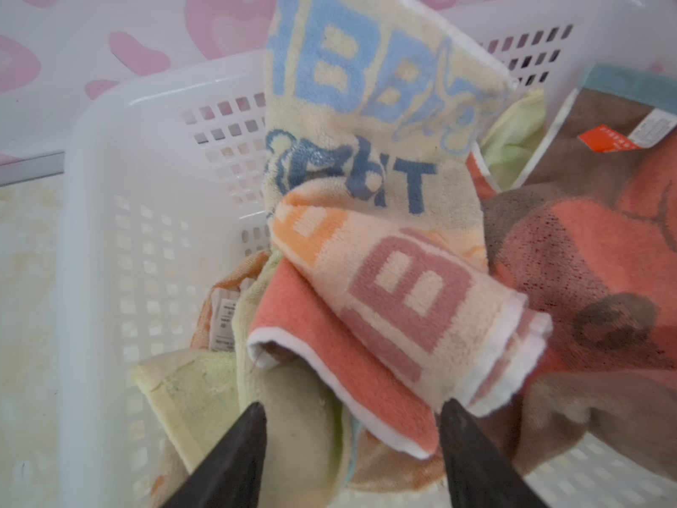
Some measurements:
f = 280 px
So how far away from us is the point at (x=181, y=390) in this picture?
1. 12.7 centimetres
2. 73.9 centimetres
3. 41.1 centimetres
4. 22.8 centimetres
1. 12.7 centimetres
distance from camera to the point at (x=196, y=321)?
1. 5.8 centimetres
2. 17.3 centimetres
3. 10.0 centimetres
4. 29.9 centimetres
2. 17.3 centimetres
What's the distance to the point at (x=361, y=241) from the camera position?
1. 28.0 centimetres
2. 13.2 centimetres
2. 13.2 centimetres
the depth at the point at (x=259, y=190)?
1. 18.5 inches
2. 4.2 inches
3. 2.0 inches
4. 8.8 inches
4. 8.8 inches
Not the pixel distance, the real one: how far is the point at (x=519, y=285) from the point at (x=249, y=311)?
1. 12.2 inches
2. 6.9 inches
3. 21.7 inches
2. 6.9 inches
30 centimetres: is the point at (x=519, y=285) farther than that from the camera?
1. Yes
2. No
2. No
